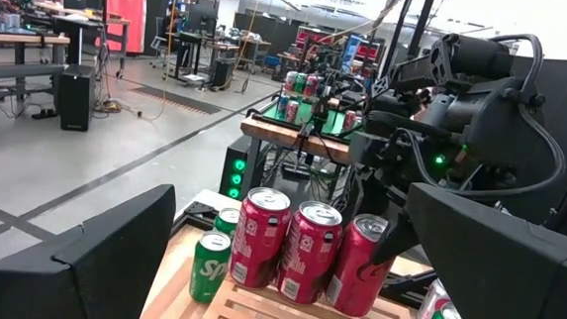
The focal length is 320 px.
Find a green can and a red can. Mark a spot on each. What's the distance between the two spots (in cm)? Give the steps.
Green can: at (227, 220), depth ≈ 63.7 cm
Red can: at (315, 236), depth ≈ 38.4 cm
Gap across the image ≈ 14.2 cm
Depth gap = 63.7 - 38.4 = 25.3 cm
Total distance = √(gap across the image² + depth gap²) = √(14.2² + 25.3²) = 29.0 cm
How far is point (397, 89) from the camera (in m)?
0.551
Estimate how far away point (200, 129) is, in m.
4.055
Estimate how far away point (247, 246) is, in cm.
40.2
